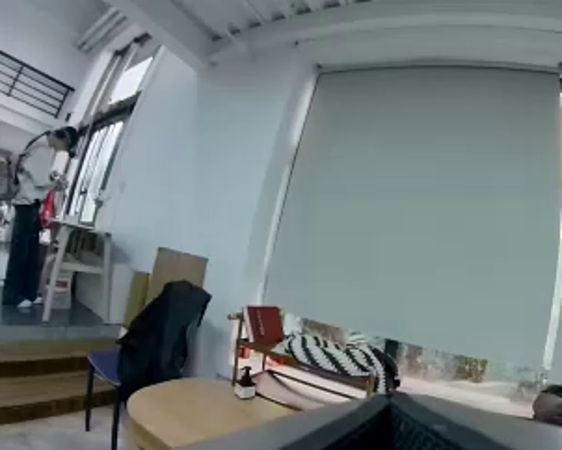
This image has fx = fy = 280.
Query: More than 2 m between the camera and pixel column 339, row 352?
Result: no
Query: If I'm looking through this camera, how far away is pixel column 352, row 235?
Result: 1.63 m
Query: Is it more than 2 m from the camera to pixel column 505, row 361?
Result: no
